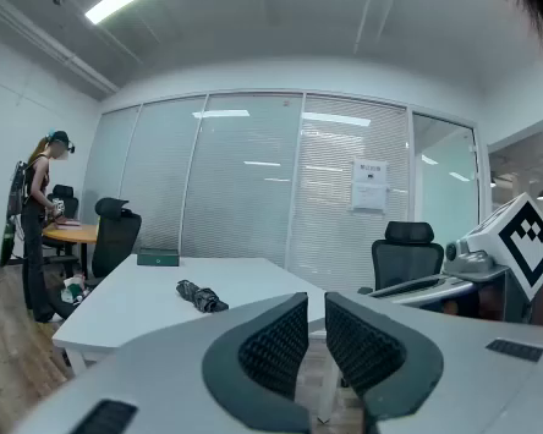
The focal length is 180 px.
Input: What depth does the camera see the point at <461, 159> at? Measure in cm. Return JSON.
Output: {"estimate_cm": 124.9}
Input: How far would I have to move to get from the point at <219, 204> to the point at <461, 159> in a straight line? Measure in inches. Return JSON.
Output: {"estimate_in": 100.6}
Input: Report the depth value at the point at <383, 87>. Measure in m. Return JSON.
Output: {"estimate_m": 1.411}
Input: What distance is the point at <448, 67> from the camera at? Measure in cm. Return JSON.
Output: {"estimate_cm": 117.3}
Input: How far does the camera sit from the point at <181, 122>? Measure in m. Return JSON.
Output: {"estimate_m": 1.880}
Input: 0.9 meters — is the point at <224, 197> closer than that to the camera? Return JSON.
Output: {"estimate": false}
